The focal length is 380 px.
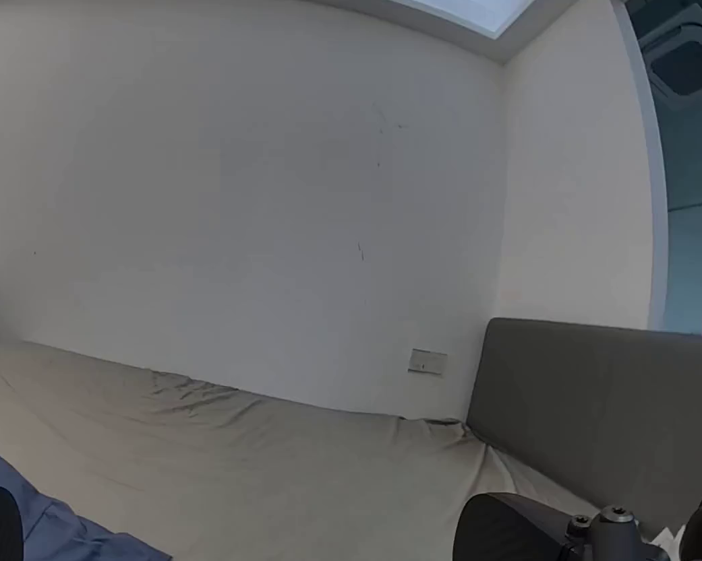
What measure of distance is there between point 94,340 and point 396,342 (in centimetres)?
125.9

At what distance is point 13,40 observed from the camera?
1176mm

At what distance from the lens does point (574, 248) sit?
1.319 m

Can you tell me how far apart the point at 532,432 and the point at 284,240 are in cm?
117.8

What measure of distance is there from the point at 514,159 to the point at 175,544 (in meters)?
1.961

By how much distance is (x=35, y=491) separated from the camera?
394 mm

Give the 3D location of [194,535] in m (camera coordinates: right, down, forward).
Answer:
(-0.219, 0.400, 0.473)

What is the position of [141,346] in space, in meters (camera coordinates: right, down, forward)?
(-0.811, 0.261, 1.332)

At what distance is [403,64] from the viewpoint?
1.712 m

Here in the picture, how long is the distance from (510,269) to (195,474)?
1.523m

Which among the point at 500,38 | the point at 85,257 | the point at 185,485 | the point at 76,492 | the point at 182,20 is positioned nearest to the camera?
the point at 76,492

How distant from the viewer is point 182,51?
1.427 metres

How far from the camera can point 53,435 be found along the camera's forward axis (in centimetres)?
59.2

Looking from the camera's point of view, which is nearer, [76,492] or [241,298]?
[76,492]

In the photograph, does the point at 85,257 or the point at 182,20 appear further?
the point at 182,20

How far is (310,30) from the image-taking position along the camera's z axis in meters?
1.599

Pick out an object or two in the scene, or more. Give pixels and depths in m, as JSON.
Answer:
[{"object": "shirt", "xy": [83, 551], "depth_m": 0.319}]

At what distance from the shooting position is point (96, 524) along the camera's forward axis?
0.395 m
